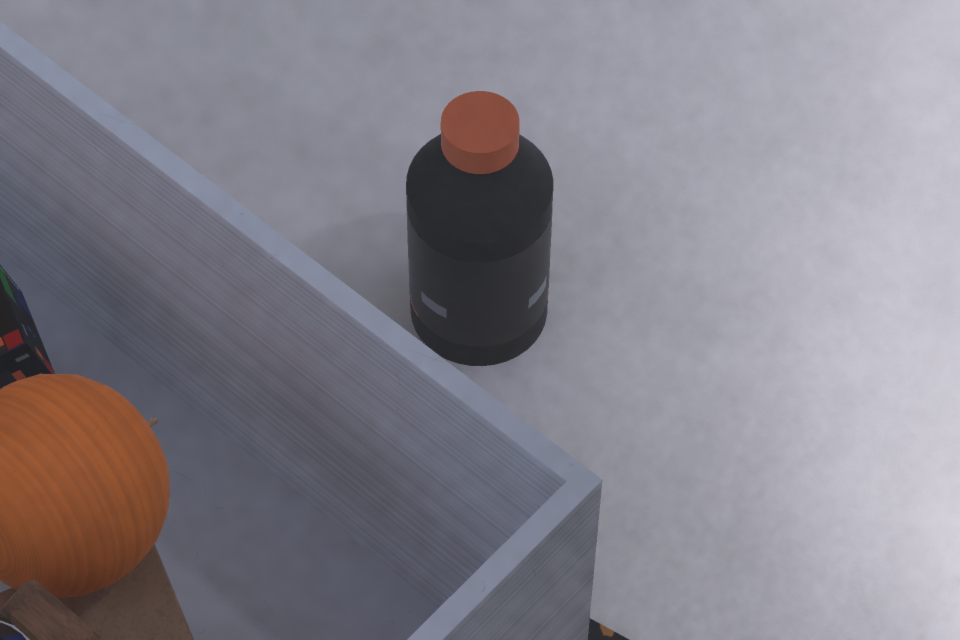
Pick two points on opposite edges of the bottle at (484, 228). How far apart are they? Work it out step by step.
Actual span ≈ 5.7 cm
Opposite edges: (407, 228), (551, 228)
Apparent span = 551 − 407 = 144 px
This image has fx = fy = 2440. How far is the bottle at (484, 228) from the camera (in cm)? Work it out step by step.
Distance from the camera = focal length × actual span / apparent span = 2440 × 5.7 / 144 = 96.6 cm
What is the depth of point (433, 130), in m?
1.084
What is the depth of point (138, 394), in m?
1.002
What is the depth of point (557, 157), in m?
1.076
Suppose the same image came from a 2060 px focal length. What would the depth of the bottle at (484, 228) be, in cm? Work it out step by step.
Distance from the camera = focal length × actual span / apparent span = 2060 × 5.7 / 144 = 81.5 cm
